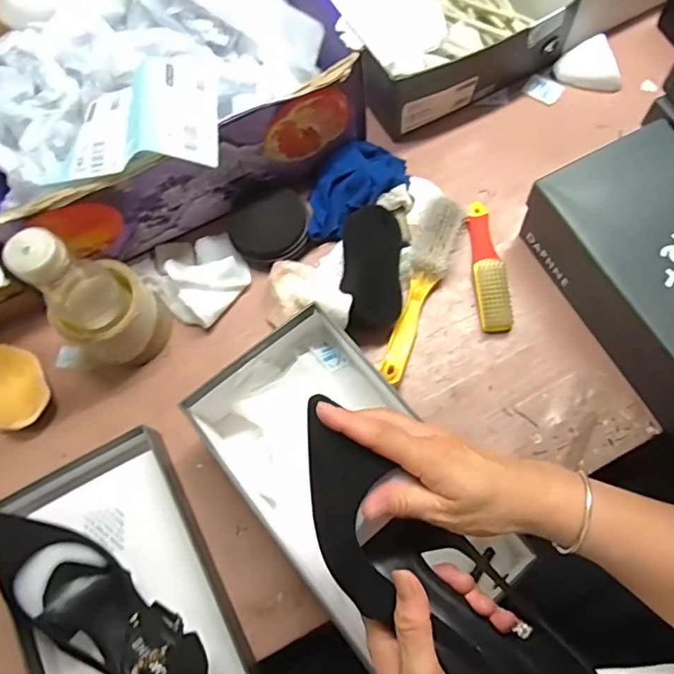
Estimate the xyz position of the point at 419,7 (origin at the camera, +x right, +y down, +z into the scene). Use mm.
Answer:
(102, -393, 637)

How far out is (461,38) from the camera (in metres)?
0.673

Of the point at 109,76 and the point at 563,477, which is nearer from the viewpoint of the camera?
the point at 563,477

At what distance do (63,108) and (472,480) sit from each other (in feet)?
1.750

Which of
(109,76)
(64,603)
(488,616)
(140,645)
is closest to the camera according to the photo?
(488,616)

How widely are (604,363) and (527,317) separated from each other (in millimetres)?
94

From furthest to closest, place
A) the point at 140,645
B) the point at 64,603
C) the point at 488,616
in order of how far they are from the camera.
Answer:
the point at 64,603 > the point at 140,645 > the point at 488,616

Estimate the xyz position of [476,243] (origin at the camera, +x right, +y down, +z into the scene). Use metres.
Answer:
(0.164, -0.109, 0.613)

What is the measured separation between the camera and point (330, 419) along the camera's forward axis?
35.4 centimetres

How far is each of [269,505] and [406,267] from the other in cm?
28.6

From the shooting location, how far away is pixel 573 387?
53.8 centimetres

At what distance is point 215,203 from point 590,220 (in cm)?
40.2

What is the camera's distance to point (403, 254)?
59.4 cm

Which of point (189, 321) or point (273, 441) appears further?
point (189, 321)

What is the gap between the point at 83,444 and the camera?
1.894 ft

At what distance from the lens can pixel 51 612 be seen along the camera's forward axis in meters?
0.494

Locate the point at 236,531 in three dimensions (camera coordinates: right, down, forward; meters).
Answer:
(-0.093, 0.188, 0.531)

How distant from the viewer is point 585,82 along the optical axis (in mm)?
659

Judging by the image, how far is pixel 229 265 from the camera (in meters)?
0.596

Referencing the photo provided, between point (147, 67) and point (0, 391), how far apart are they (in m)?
0.368

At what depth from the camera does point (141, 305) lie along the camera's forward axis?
55.7 centimetres

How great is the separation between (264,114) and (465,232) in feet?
0.826

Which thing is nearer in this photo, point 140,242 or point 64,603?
point 64,603
